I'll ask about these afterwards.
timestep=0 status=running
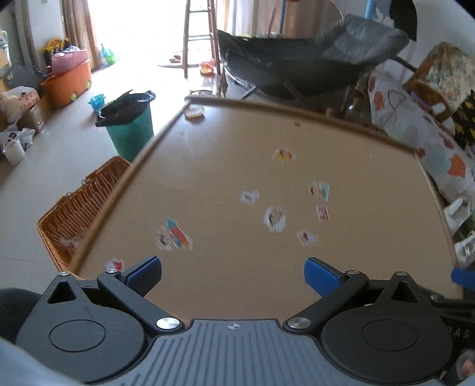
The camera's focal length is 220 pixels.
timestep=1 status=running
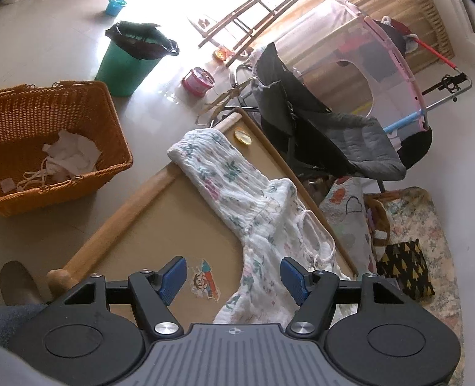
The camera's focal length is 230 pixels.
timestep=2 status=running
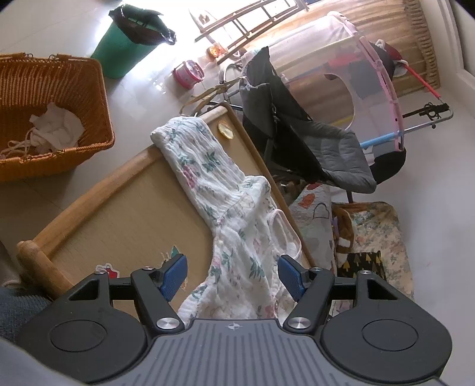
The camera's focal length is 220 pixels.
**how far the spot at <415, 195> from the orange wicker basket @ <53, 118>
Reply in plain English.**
Roughly 2.335 metres in a straight line.

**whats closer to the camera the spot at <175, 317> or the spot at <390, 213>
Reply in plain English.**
The spot at <175, 317> is nearer.

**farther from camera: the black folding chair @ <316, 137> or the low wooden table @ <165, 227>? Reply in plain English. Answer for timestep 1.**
I think the black folding chair.

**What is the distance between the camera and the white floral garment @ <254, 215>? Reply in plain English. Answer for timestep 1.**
Close to 0.276 metres.

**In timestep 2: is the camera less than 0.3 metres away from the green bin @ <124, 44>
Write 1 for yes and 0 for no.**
0

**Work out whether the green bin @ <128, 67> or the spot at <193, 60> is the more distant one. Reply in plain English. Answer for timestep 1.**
Farther: the spot at <193, 60>

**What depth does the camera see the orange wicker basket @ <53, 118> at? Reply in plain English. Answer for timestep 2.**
0.445 metres.

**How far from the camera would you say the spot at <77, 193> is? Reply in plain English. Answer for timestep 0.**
It's roughly 0.628 metres from the lens.

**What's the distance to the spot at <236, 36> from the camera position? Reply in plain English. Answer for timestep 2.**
Its depth is about 1.514 metres.

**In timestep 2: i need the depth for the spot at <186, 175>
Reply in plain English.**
Roughly 0.227 metres from the viewpoint.

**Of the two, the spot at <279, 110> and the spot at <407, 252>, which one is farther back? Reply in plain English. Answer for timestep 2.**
Farther: the spot at <407, 252>

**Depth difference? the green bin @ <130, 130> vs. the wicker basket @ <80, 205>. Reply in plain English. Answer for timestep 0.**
Looks like 0.179 metres.

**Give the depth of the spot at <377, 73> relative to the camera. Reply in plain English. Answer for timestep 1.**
That's 1.027 metres.

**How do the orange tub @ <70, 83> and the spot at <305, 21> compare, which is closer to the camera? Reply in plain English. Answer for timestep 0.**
The nearer one is the orange tub @ <70, 83>.

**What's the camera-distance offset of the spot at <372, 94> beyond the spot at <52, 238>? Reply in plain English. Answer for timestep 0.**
By about 0.333 metres.

